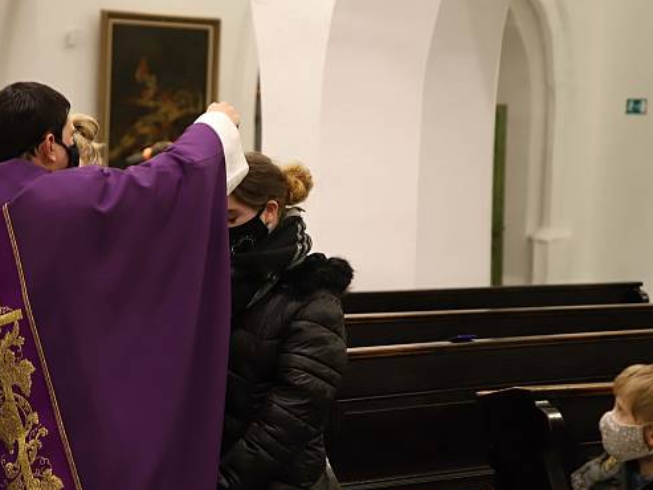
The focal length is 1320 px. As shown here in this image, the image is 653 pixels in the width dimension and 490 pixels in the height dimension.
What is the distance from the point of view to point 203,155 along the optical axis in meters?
3.28

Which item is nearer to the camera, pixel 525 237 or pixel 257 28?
pixel 257 28

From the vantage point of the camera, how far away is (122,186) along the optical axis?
3224 mm

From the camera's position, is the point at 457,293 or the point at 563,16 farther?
the point at 563,16

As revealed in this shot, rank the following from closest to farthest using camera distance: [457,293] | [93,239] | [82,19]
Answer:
[93,239] < [457,293] < [82,19]

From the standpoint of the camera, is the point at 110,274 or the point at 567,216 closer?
the point at 110,274

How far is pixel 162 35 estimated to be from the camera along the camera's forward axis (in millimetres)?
11870

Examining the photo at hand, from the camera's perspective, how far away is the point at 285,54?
6.51 m

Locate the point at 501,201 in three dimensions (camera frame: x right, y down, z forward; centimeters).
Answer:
(166, -41, 1269)

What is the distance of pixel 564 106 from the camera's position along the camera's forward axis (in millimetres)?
11675

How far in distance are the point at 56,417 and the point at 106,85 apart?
8585 mm

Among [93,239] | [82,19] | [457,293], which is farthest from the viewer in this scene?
[82,19]

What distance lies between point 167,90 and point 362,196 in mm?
5942

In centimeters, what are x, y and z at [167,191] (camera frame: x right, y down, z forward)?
(-39, -13, 325)

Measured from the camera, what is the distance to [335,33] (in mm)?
6193

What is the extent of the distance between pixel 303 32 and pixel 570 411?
2.94m

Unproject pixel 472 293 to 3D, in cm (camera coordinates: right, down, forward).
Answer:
(68, 23, 624)

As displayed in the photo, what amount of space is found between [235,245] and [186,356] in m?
0.38

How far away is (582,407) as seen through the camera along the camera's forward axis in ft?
13.2

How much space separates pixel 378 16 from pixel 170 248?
3.27m

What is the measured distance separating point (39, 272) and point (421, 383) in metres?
1.74

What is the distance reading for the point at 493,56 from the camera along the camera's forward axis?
652cm

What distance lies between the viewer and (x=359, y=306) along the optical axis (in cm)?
571
